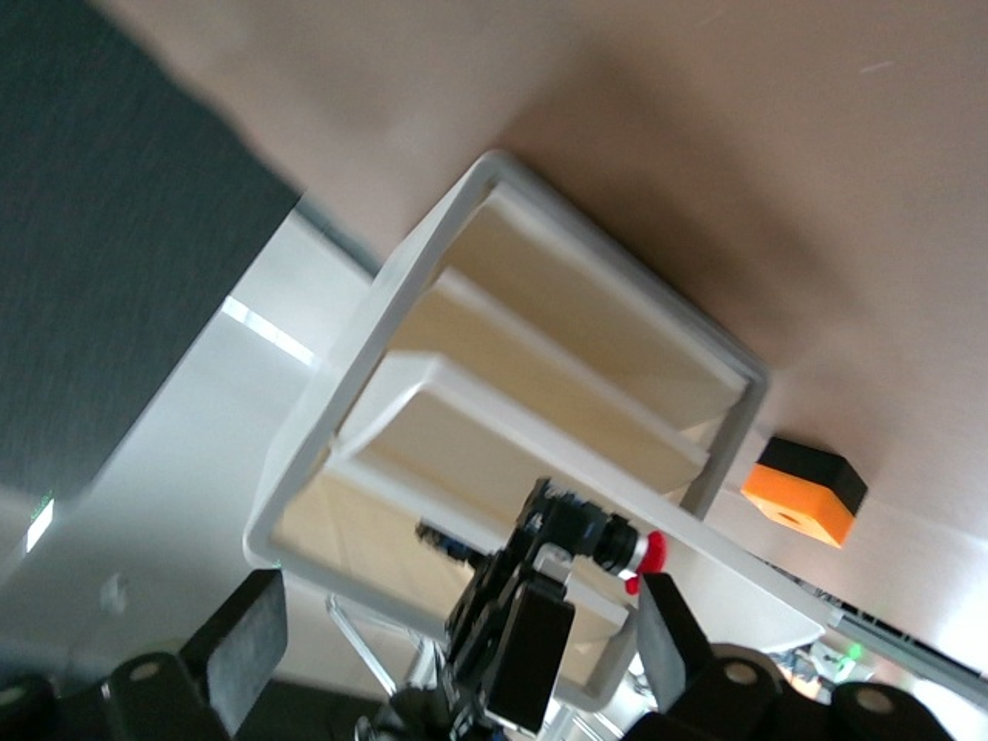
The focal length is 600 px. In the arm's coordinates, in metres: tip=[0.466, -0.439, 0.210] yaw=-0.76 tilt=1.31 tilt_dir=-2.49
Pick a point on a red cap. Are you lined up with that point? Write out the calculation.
Red cap: at (656, 554)
Going straight down, the gripper lands at: (785, 22)
Offset right in the picture ≈ 0.082 m (as if seen from straight overhead; perspective puts the point's pixel left of the landing spot)
Offset up in the picture ≈ -0.168 m
Picture right, in the arm's axes = (cos(yaw), sin(yaw)) = (cos(-0.76), sin(-0.76)) = (0.725, -0.689)
Picture up, in the arm's axes = (-sin(yaw), cos(yaw)) = (0.689, 0.725)
Move = offset right × picture right + offset up × picture up = 0.082 × (0.725, -0.689) + (-0.168) × (0.689, 0.725) = (-0.056, -0.178) m
Goal = tip + move = (0.466, -0.439) + (-0.056, -0.178) = (0.410, -0.617) m
Length of the move = √((-0.056)² + (-0.178)²) = 0.187 m
Lined up (within 0.02 m)? 0.187 ≥ 0.02, so no
